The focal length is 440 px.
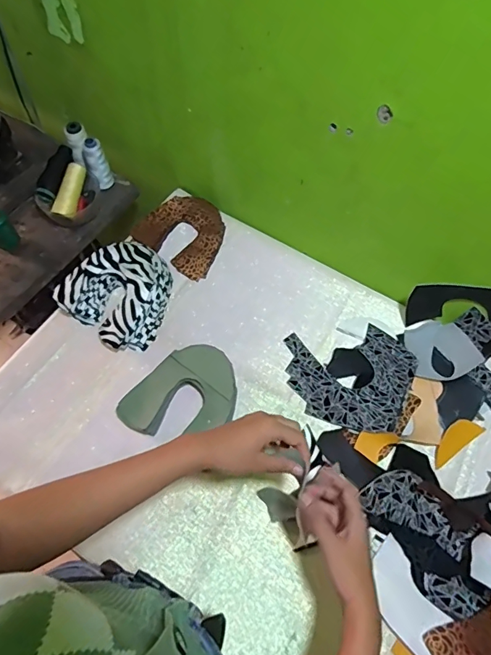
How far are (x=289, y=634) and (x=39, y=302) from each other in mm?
1020

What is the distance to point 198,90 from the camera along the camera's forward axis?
67.1 cm

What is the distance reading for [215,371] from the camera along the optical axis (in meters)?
0.69

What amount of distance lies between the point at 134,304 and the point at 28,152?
1.828 ft

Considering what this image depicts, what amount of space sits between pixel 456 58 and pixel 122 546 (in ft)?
2.32

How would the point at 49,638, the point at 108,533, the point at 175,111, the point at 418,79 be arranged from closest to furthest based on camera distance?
the point at 49,638, the point at 418,79, the point at 108,533, the point at 175,111

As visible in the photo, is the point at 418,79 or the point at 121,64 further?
the point at 121,64

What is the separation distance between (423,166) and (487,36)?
6.56 inches

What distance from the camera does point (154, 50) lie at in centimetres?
65.8

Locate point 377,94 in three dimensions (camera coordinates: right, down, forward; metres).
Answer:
(0.161, -0.284, 0.508)

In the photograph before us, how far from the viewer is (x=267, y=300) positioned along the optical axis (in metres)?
0.78

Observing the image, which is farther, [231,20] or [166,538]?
[166,538]

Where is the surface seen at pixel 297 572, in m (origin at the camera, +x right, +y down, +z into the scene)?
(0.067, 0.320, 0.611)

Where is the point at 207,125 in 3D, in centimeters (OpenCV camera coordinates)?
(-6.6, -35.5, 73.0)

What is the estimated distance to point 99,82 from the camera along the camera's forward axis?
2.689 feet

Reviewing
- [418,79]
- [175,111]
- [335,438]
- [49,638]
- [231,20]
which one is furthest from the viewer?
[175,111]

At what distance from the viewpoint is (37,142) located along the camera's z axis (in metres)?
0.97

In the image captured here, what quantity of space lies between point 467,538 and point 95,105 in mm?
1004

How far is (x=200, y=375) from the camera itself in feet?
2.26

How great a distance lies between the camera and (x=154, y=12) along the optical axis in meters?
0.60

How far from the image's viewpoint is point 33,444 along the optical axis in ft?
2.19

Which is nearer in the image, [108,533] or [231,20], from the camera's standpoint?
[231,20]

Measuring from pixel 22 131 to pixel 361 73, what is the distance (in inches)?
31.52
